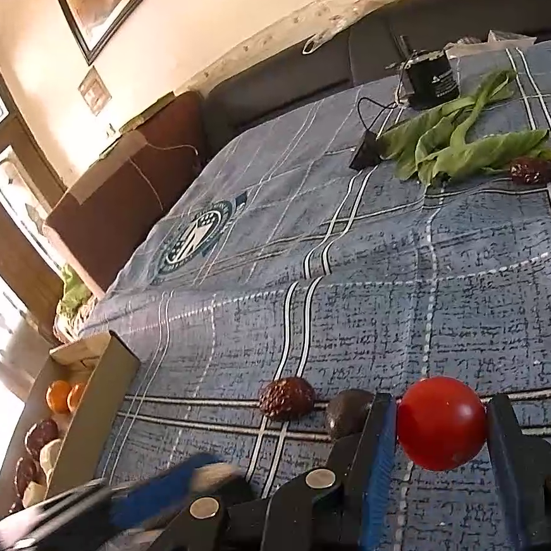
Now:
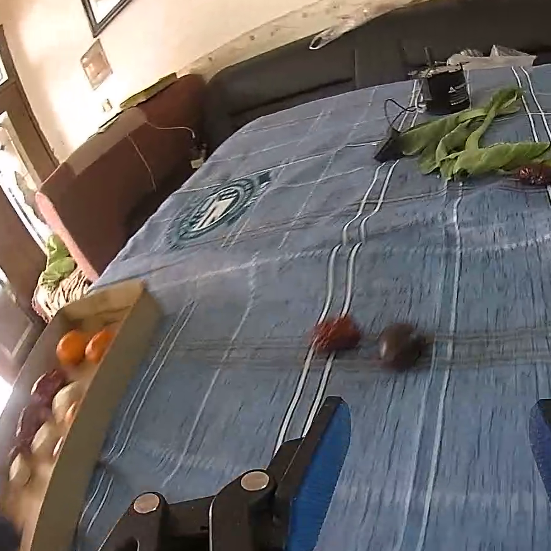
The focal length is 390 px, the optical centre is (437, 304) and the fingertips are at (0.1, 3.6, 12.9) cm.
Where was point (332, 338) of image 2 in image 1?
[281, 405]
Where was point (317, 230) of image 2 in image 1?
[281, 260]
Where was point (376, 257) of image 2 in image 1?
[337, 294]
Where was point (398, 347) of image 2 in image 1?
[349, 423]
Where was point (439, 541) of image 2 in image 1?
out of view
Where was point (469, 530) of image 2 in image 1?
out of view
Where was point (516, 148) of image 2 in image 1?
[506, 140]
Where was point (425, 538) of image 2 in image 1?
out of view
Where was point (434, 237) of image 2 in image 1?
[405, 264]
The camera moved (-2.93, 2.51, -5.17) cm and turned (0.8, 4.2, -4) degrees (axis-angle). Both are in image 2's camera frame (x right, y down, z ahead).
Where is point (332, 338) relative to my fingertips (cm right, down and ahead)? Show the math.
Match in image 1: (281, 405)
Lens distortion: too large to triangulate
Depth by eye ≈ 21.2 cm
Right of the camera ≈ -5.9 cm
Down from the camera ≈ 1.9 cm
From the fingertips = (right, down, depth) - fingertips = (-5.9, 1.9, 21.2) - (0.1, 3.6, 12.9) = (-6.0, -1.7, 8.3) cm
Is that point where the fingertips would close? no
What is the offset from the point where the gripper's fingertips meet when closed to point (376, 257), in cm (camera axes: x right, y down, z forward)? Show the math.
Match in image 1: (337, 294)
Lens distortion: small
Without the rotation = (337, 294) rotated by (-0.8, -4.2, 4) degrees = (307, 291)
Shift in x = 307 - 376 = -69 px
Pixels from centre = 307 - 437 = -130 px
Depth = (focal length * move right - pixels from centre * move ahead) / shift = (390 * (-2.93) - (-130) * (-5.17)) / (-69) = (-1142.7 - 672.1) / (-69) = -1814.8 / (-69) = 26.3 cm
Right of the camera = (x - centre x) * depth / focal length = (376 - 437) * 26.3 / 390 = -4.1 cm
Down from the camera = (y - centre y) * depth / focal length = (257 - 304) * 26.3 / 390 = -3.2 cm
From the fingertips = (right, down, depth) - fingertips = (-4.1, -3.2, 26.3) - (0.1, 3.6, 12.9) = (-4.2, -6.8, 13.4) cm
Is that point where the fingertips would close? no
